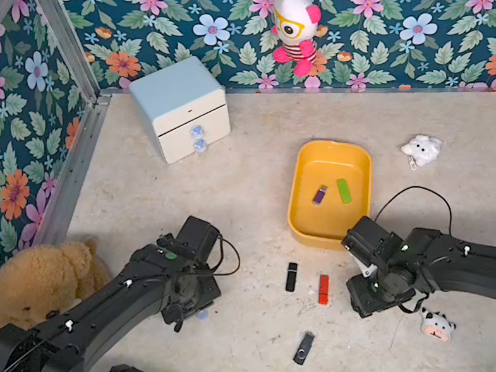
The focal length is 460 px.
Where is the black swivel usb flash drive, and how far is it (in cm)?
(301, 355), 81.4 cm
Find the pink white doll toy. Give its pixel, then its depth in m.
(297, 16), 0.979 m
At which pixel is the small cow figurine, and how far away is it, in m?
(438, 326), 0.825 m
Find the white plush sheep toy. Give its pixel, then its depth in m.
(423, 151), 1.065 m
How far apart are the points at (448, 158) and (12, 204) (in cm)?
96.4
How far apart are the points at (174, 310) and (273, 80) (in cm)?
65.5
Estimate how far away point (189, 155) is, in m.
1.089
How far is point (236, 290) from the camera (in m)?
0.899
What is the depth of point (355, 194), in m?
1.028
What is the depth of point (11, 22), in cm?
94.7
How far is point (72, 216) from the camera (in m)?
0.995
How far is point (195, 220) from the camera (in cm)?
73.0
